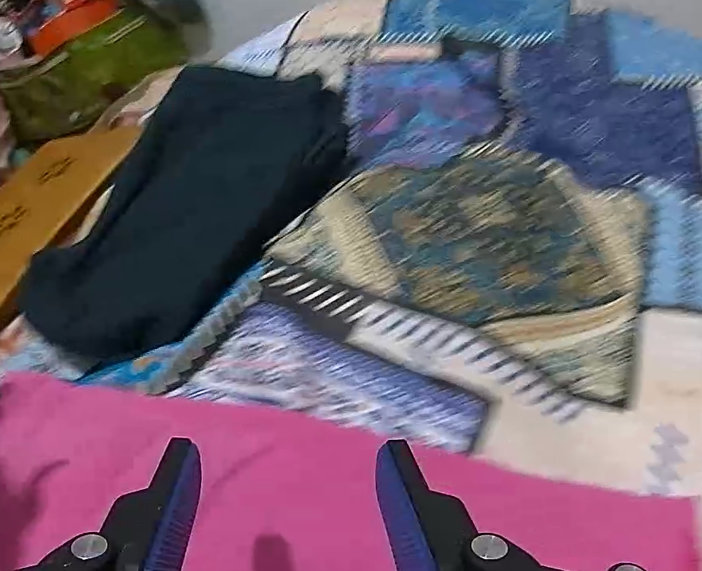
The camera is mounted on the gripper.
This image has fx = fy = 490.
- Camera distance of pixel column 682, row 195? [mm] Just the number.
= 327
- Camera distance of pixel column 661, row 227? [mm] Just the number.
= 310
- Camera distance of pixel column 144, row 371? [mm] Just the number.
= 258
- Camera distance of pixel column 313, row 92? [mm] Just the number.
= 426
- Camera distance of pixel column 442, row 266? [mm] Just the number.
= 280
